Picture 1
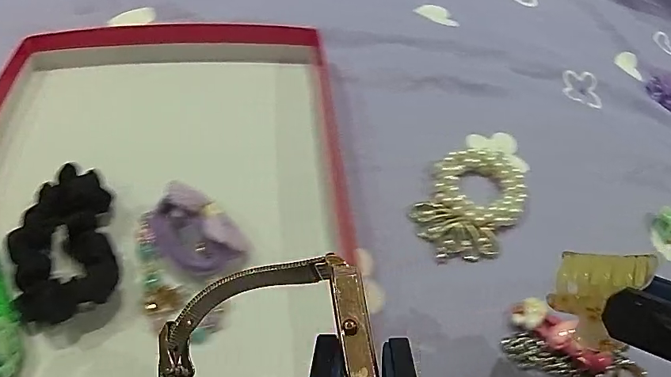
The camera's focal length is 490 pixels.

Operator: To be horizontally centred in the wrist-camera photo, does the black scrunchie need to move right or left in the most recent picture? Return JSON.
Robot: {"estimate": "right"}
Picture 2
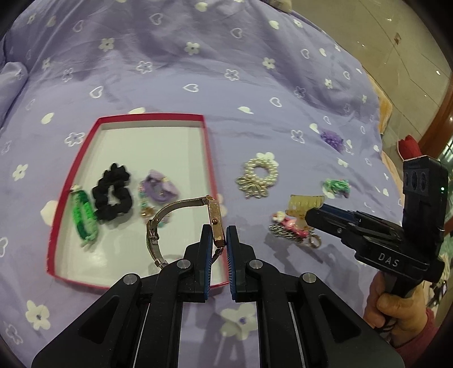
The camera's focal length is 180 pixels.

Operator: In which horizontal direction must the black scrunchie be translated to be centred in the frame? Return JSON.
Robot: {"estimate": "right"}
